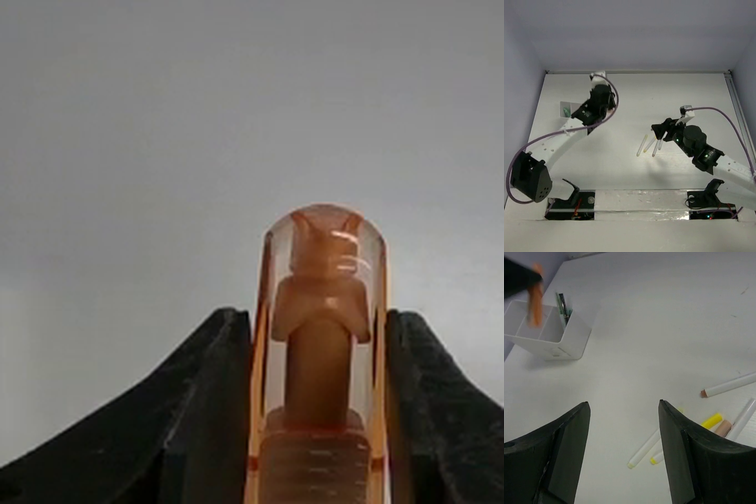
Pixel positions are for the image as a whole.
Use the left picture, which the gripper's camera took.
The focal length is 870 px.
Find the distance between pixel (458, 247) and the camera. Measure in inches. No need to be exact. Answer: around 15 in
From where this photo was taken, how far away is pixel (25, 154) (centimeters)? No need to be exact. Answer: around 37 cm
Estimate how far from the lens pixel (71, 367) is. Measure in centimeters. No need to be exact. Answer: around 35 cm
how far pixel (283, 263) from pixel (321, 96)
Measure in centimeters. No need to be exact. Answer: around 25 cm
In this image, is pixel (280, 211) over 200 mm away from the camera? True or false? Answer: true
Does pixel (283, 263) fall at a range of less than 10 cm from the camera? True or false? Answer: false
